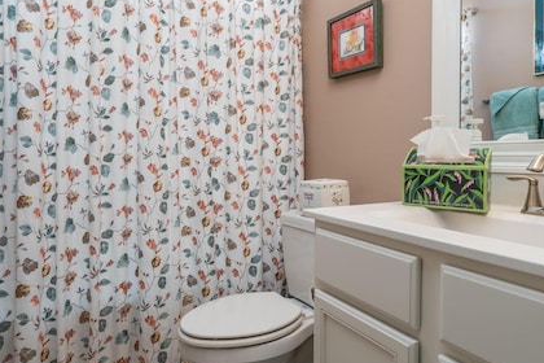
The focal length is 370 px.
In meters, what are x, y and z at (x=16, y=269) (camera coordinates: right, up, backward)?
(-0.93, -0.32, -1.38)

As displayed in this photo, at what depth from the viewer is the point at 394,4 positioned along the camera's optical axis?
137 cm

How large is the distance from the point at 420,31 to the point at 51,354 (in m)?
1.85

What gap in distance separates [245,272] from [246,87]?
900 mm

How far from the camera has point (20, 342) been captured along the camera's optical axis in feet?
4.56

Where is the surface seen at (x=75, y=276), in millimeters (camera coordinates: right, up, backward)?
(-771, -371, -1481)

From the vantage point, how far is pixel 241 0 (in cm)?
173

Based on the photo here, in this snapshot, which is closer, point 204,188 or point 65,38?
point 65,38

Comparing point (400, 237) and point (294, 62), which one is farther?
point (294, 62)

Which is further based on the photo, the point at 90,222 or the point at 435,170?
the point at 90,222

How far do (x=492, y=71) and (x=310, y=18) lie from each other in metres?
1.02

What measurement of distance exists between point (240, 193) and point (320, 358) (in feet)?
2.97

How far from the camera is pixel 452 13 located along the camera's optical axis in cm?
117

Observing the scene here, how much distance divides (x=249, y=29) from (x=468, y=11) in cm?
98

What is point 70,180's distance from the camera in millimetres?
1442

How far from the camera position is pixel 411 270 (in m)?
0.73

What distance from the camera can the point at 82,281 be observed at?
150 cm

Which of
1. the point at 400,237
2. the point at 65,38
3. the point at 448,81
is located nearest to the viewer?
the point at 400,237

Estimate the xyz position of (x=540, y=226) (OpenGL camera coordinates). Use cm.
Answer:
(62, -10, -83)

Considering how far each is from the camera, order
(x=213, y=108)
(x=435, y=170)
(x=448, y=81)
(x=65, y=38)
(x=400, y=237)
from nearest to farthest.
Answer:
(x=400, y=237)
(x=435, y=170)
(x=448, y=81)
(x=65, y=38)
(x=213, y=108)

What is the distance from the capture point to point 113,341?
157cm

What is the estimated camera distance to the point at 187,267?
1685mm

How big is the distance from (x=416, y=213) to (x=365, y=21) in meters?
0.86
